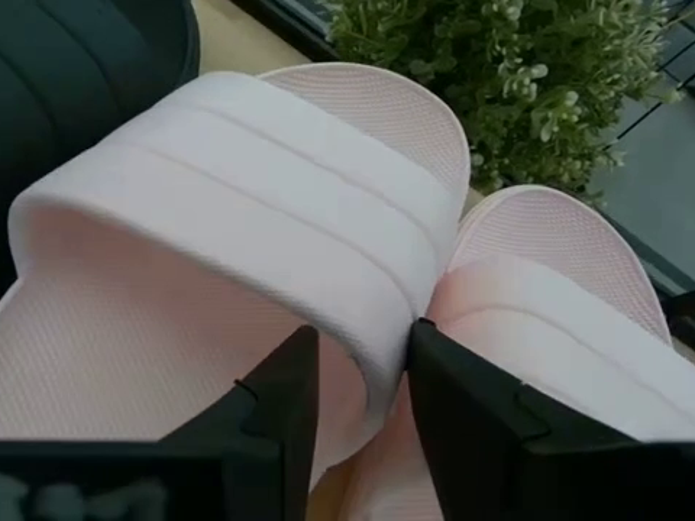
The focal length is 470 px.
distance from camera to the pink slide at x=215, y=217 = 9.9 centimeters
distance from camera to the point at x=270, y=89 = 13.1 centimeters
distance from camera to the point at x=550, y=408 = 6.8 centimeters
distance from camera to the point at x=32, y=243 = 10.7 centimeters
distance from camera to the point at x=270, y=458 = 5.0 centimeters
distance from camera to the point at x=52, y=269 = 11.2 centimeters
